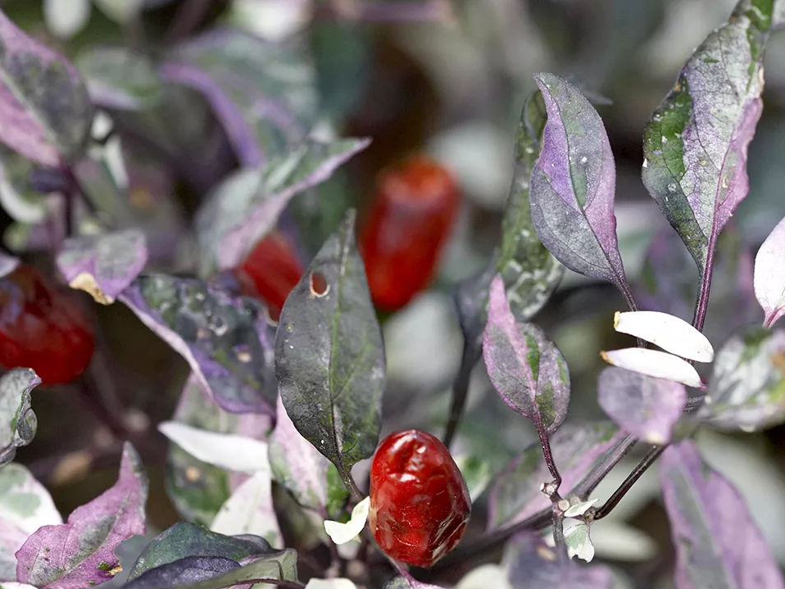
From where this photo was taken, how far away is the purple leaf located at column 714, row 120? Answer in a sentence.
The purple leaf located at column 714, row 120 has a depth from the camera of 19.6 centimeters.
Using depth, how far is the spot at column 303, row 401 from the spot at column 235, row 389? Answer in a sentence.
Going straight from the spot at column 303, row 401 to the spot at column 235, row 389 covers 1.6 centimeters.
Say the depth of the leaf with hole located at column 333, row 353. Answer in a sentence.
The leaf with hole located at column 333, row 353 has a depth from the camera of 19.5 centimeters.
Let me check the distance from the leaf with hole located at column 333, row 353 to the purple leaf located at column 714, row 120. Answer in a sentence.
The estimated distance from the purple leaf located at column 714, row 120 to the leaf with hole located at column 333, row 353 is 5.0 centimeters.
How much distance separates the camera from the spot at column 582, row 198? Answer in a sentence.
The range from the camera to the spot at column 582, row 198 is 19.2 centimeters.
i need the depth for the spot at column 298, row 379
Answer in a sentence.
In this image, the depth of the spot at column 298, row 379 is roughly 19.5 centimeters.
